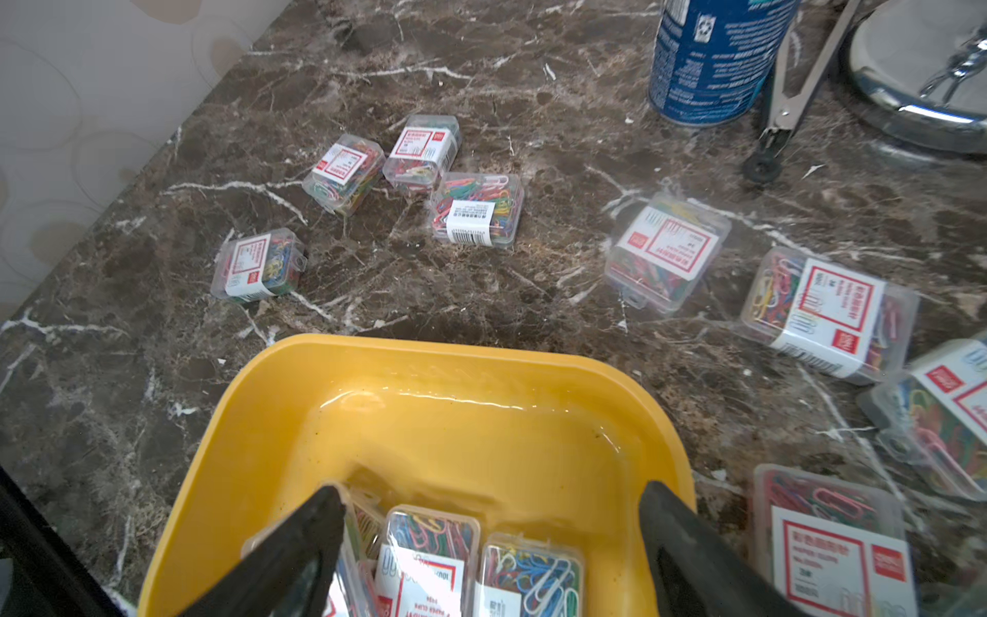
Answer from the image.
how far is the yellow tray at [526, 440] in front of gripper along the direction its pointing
3.7 inches

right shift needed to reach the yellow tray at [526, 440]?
yes

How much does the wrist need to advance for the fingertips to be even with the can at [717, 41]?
8.5 inches

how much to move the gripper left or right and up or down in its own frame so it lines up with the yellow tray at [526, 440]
0.8 inches to the right and 3.0 inches down

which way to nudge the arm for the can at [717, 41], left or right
right

